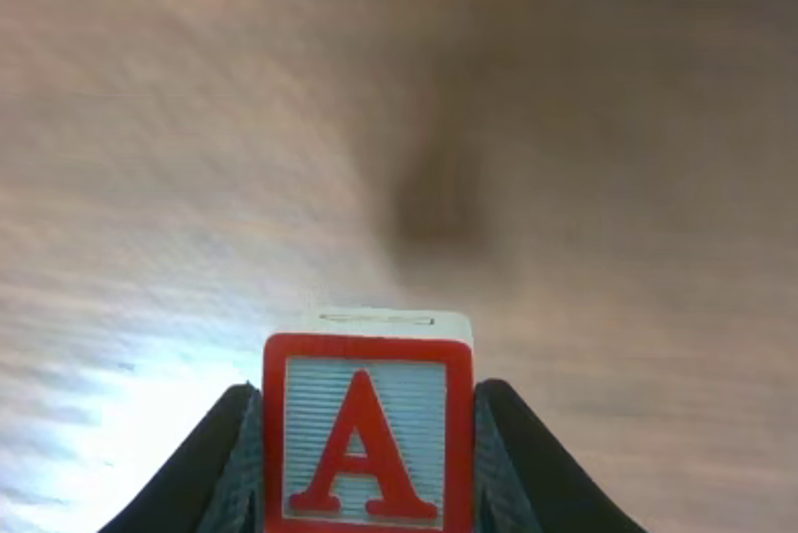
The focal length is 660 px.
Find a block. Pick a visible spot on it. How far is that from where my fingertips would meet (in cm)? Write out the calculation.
Where the fingertips would meet: pixel (355, 436), depth ≈ 9.5 cm
Block: pixel (370, 372), depth ≈ 8.5 cm
Ahead = object depth - fingertip depth = 8.5 - 9.5 = -1.0 cm
Right of the fingertips ≈ 0.2 cm
Down from the fingertips ≈ -1.2 cm
Total distance = sqrt(ahead^2 + right^2 + down^2) = sqrt((-1.0)^2 + 0.2^2 + (-1.2)^2) = 1.6 cm
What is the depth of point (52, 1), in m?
0.158
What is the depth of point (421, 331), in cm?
8.7
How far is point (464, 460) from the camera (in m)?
0.083
